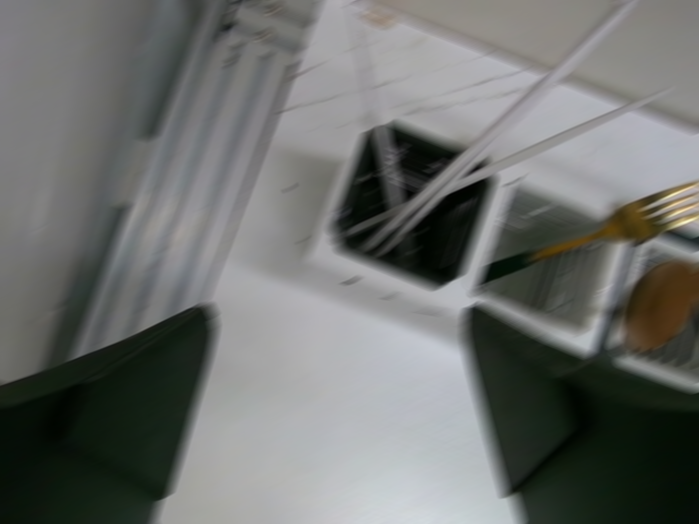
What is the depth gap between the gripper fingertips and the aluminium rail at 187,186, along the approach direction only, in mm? 232 mm
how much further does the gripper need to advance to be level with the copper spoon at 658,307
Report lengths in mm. 29 mm
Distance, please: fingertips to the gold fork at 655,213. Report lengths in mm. 223 mm
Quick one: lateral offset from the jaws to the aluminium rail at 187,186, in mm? Left by 150 mm
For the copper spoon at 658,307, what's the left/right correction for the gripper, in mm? Right by 150 mm
